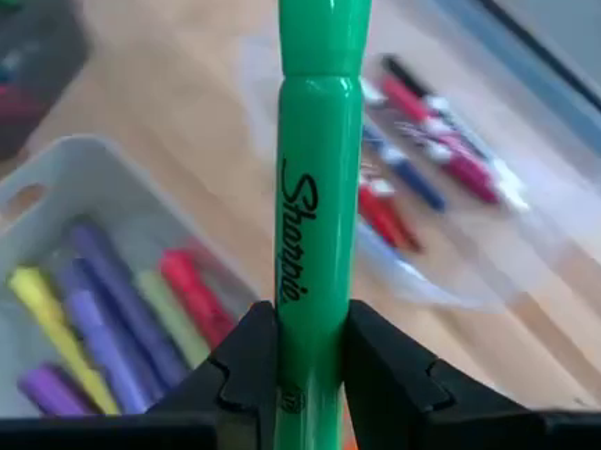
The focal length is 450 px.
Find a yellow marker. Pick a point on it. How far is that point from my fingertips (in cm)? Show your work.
Where the fingertips would meet: at (314, 319), depth ≈ 10.9 cm
Yellow marker: at (28, 284), depth ≈ 26.8 cm
Forward = object depth − fingertip depth = 26.8 − 10.9 = 15.9 cm
Right of the fingertips ≈ -15.6 cm
Down from the fingertips ≈ 0.6 cm
Distance = √(forward² + right² + down²) = √(15.9² + (-15.6)² + 0.6²) = 22.3 cm
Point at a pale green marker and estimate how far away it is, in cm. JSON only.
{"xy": [324, 17], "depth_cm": 7.8}
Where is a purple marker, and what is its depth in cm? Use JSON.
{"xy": [92, 246], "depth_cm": 27.9}
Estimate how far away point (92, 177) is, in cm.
26.6
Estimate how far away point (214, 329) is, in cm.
27.0
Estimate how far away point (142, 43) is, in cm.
33.4
